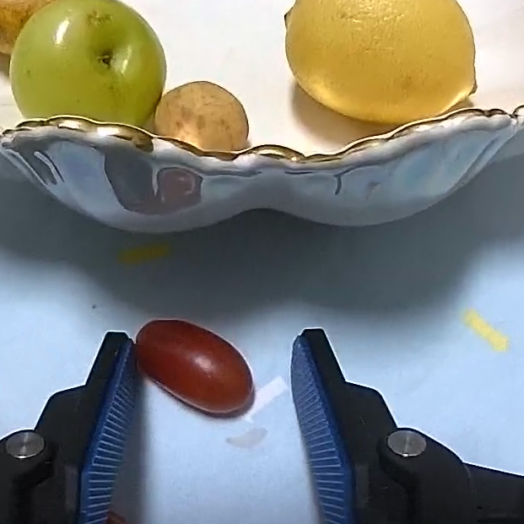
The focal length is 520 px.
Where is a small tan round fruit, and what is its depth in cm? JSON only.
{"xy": [200, 116], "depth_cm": 14.4}
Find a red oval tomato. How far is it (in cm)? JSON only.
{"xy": [194, 367], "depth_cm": 11.4}
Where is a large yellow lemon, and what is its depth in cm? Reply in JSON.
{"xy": [377, 40], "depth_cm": 13.2}
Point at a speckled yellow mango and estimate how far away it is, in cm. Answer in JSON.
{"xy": [3, 2], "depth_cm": 16.5}
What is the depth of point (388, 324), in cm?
12.9
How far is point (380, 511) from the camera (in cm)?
5.8
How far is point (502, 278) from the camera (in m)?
0.133
